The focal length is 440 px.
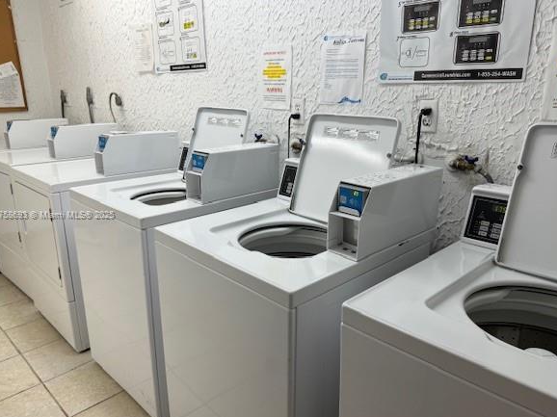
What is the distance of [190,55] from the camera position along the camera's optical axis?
262cm

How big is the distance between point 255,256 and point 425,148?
0.81m

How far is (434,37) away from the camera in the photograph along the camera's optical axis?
1.52 meters

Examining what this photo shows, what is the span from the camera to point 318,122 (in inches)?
71.5

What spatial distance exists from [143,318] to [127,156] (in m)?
1.11

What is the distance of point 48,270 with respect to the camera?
8.17ft

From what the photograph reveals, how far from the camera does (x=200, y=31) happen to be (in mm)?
2488

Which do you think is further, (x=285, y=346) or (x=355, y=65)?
(x=355, y=65)

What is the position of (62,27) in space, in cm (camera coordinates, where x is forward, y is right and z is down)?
(392, -191, -160)

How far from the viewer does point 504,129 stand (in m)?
1.42

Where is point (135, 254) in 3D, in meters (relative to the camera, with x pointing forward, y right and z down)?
(1.68, -0.55, 0.18)

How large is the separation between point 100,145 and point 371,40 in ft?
5.21

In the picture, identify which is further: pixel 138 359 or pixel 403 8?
pixel 138 359

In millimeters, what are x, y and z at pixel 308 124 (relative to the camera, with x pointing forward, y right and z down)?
(1827, 128, -351)

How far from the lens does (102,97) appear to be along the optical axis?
3607 millimetres

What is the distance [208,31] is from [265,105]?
24.0 inches

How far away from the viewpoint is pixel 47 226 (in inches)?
90.6

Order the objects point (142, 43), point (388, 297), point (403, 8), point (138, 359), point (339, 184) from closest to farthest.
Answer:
point (388, 297)
point (339, 184)
point (403, 8)
point (138, 359)
point (142, 43)

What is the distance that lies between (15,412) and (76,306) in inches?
22.2

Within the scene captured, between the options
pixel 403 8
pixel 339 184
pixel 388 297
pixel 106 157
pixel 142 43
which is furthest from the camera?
pixel 142 43

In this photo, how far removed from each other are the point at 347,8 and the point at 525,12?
68 centimetres

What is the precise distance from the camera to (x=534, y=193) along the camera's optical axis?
4.06 ft
